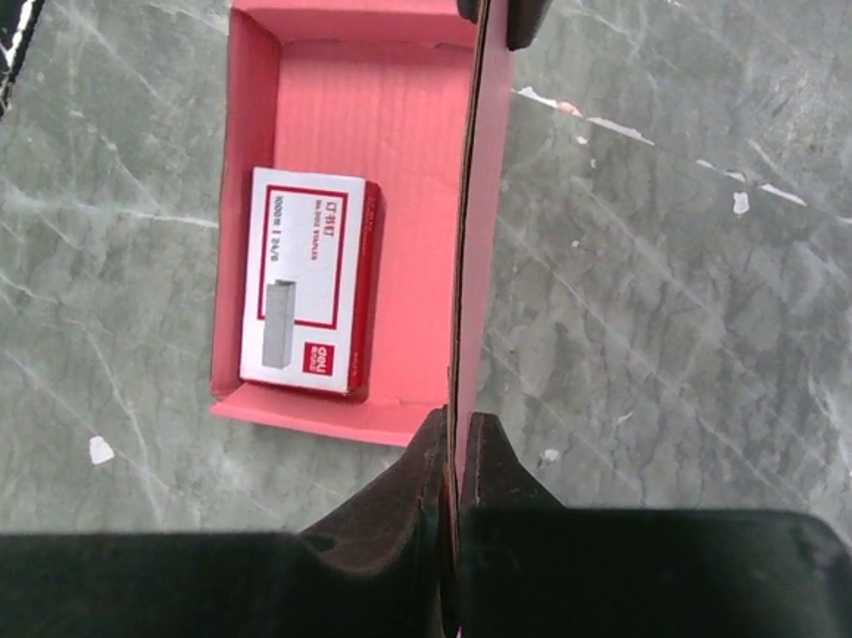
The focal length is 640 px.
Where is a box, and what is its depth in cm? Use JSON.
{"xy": [314, 209], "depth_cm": 19.9}
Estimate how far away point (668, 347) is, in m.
0.23
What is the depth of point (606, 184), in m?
0.23
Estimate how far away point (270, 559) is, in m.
0.03
